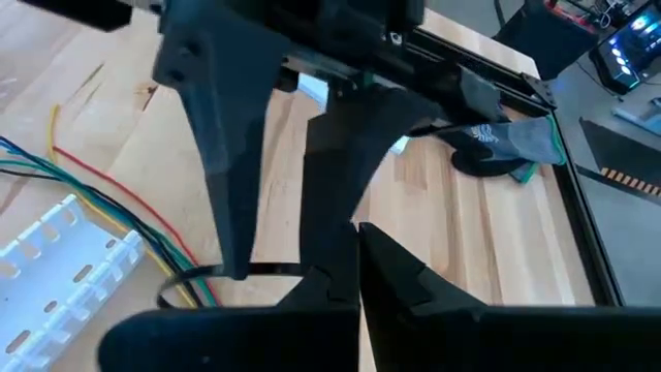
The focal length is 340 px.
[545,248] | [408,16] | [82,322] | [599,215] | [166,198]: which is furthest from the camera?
[599,215]

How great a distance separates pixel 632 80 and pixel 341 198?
11.589 ft

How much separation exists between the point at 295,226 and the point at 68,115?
213 mm

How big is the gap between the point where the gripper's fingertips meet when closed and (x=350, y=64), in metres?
0.07

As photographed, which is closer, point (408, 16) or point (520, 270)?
point (408, 16)

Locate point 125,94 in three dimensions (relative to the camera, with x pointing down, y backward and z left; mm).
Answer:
(-84, -306, 188)

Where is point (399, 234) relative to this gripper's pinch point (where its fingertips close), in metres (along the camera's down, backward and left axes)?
(0.031, -0.234, -0.060)

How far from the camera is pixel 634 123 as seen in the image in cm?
257.6

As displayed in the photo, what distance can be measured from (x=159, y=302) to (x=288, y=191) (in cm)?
14.1

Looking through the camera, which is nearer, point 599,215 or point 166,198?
point 166,198

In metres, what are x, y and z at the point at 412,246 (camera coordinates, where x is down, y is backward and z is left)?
(0.062, -0.341, -0.084)

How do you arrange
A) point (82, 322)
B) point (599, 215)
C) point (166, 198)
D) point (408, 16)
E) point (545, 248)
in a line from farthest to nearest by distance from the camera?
point (599, 215) > point (545, 248) > point (166, 198) > point (82, 322) > point (408, 16)

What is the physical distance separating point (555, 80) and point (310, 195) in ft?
9.64

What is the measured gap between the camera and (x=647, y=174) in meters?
2.25

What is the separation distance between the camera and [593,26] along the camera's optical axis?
81.17 inches

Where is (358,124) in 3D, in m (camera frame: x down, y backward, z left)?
(-0.025, -0.135, -0.012)

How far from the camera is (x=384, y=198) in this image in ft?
1.17

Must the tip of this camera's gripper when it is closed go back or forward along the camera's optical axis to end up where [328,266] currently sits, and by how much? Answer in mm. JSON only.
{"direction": "back", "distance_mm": 34}

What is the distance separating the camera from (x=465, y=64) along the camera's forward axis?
0.51 m

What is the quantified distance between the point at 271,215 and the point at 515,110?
44.5 cm

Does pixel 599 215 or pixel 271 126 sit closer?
pixel 271 126

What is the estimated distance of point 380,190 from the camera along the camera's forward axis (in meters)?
0.36

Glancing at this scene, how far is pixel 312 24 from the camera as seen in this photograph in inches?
4.43

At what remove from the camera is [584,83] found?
2598 mm

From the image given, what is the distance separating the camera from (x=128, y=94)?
308mm

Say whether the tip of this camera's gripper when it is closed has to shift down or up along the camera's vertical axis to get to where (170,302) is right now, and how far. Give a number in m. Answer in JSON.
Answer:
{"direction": "down", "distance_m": 0.066}

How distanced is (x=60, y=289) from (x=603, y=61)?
3.72m
